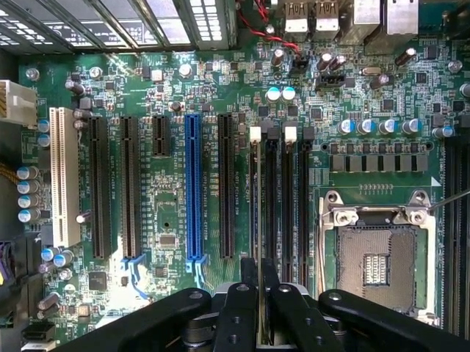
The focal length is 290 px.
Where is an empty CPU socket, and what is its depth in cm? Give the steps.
Pixel: (374, 260)
Opposite edges: (338, 267), (413, 269)
Size in pixels = √((413 - 338)² + (269 - 267)²) = 75 px
Real size ≈ 4.8 cm
Depth = focal length · real size / size in pixels = 290 · 4.8 / 75 = 18.6 cm
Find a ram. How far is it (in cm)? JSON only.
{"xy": [257, 219], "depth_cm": 18.4}
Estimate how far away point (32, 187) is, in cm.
18.4
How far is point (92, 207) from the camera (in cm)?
18.2
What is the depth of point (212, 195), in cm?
18.8
